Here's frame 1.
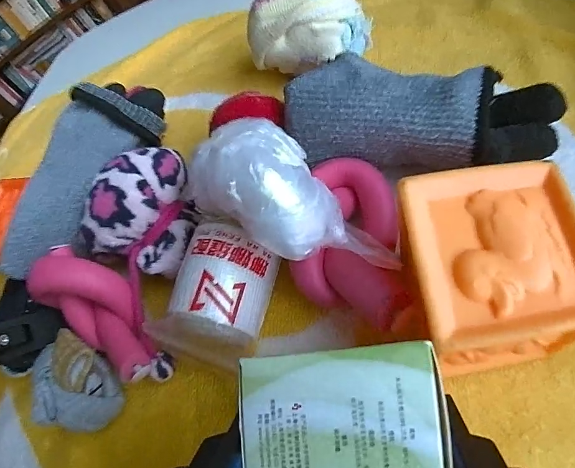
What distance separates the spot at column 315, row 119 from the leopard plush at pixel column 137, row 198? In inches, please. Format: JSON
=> {"value_in": 3.1}
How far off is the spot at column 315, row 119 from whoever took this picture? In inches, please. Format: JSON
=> {"value_in": 6.1}
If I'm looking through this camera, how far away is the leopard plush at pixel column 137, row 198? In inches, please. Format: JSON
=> {"value_in": 6.0}
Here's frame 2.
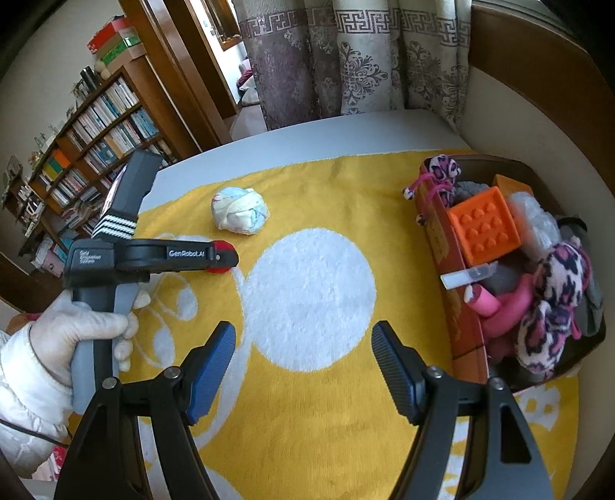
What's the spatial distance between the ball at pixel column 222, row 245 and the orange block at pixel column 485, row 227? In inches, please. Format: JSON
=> {"value_in": 10.1}
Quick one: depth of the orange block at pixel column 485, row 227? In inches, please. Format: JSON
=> {"value_in": 5.7}
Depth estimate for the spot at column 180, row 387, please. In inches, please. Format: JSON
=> {"value_in": 2.7}
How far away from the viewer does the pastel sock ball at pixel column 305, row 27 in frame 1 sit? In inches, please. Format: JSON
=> {"value_in": 7.2}
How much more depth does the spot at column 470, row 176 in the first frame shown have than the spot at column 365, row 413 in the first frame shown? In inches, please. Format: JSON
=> {"value_in": 1.0}
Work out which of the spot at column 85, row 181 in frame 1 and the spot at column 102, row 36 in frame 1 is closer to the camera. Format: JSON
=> {"value": "spot at column 85, row 181 in frame 1"}
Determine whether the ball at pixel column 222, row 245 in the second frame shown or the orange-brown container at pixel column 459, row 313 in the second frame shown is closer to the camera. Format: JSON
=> {"value": "orange-brown container"}
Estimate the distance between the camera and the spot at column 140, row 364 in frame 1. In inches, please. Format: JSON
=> {"value_in": 5.7}
